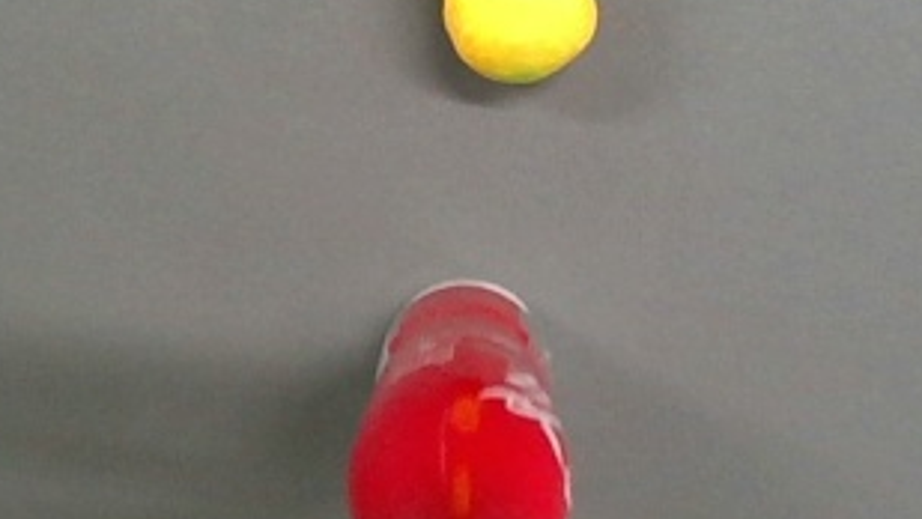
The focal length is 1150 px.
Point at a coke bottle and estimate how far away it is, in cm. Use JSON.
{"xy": [463, 475], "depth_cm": 21.5}
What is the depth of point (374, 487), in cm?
22.5
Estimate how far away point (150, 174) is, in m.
0.353
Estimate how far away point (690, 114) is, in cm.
35.1
